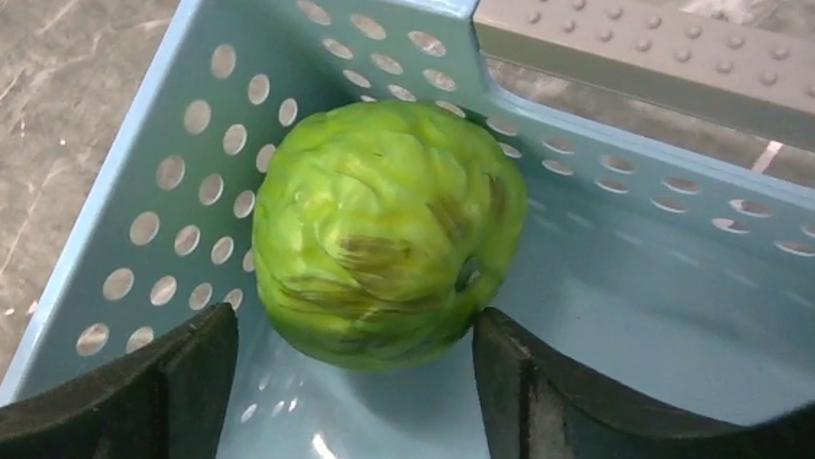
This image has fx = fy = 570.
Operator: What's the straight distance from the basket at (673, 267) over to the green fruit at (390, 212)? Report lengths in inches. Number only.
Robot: 3.7
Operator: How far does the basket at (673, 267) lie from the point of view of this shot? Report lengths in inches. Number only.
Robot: 6.3
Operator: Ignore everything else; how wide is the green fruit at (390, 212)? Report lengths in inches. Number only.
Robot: 2.4
